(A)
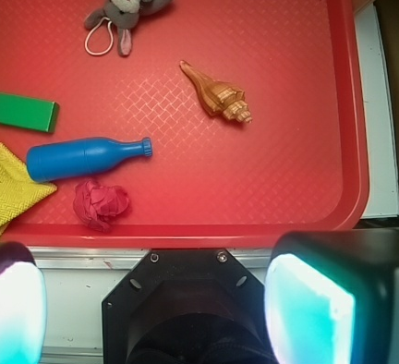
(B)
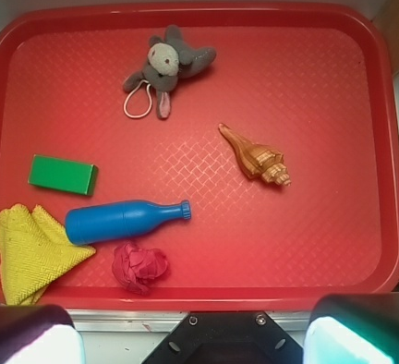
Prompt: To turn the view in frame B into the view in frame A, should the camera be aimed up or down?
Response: Down

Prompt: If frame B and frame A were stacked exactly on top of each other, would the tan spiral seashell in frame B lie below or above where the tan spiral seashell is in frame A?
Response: Below

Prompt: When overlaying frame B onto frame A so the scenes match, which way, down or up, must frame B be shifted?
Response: Up

